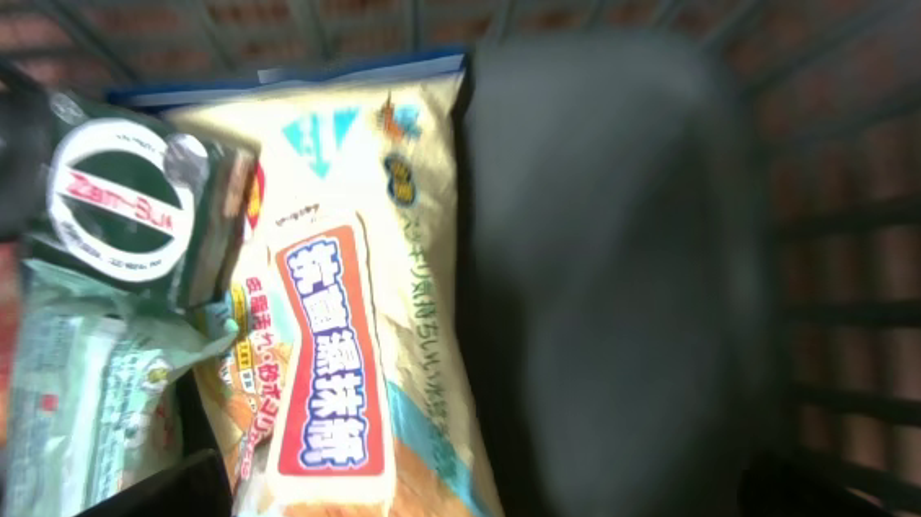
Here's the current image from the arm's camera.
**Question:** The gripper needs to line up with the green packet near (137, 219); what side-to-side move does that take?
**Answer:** Best guess: 11.7 centimeters to the left.

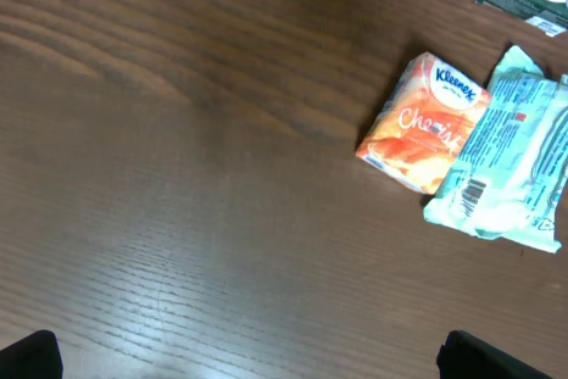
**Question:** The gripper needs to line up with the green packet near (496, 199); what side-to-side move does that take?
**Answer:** Best guess: 15.9 centimeters to the right.

